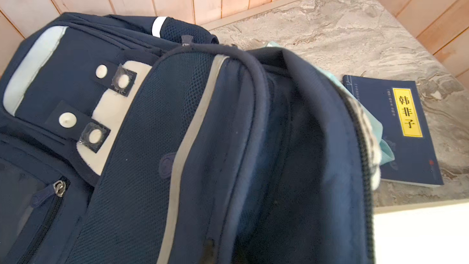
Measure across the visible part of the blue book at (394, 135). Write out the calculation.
True size: about 18.5 cm
Opposite edges: (378, 79), (408, 183)
Size in pixels = sqrt((408 - 378)^2 + (183 - 79)^2) = 108 px
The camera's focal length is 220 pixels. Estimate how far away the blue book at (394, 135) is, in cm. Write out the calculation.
Depth = focal length * true size / size in pixels = 220 * 18.5 / 108 = 37.7 cm
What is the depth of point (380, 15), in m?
0.50
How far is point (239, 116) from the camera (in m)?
0.10
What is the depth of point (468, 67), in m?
0.48
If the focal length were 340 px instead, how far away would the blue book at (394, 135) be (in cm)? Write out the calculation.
Depth = focal length * true size / size in pixels = 340 * 18.5 / 108 = 58.2 cm
